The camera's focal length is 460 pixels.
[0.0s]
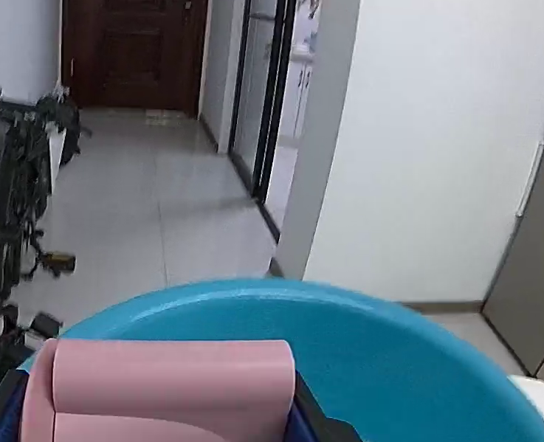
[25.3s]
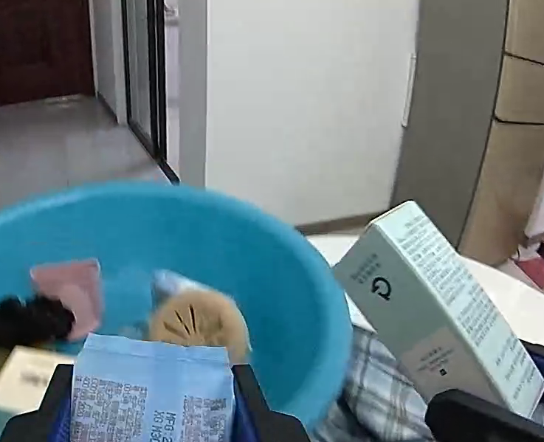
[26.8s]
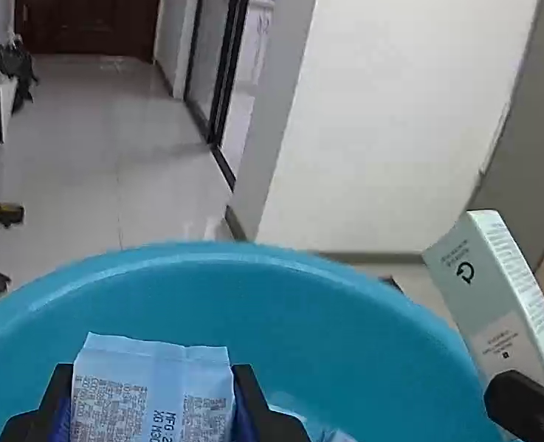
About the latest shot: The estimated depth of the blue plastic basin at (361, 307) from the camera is 0.29 m.
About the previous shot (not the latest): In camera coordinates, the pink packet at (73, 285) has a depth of 0.36 m.
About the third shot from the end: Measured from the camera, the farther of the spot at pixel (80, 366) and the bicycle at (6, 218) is the bicycle at (6, 218).
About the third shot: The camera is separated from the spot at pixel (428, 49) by 1.38 m.
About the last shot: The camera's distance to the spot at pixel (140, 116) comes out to 2.63 m.
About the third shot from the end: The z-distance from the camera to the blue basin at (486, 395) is 0.27 m.
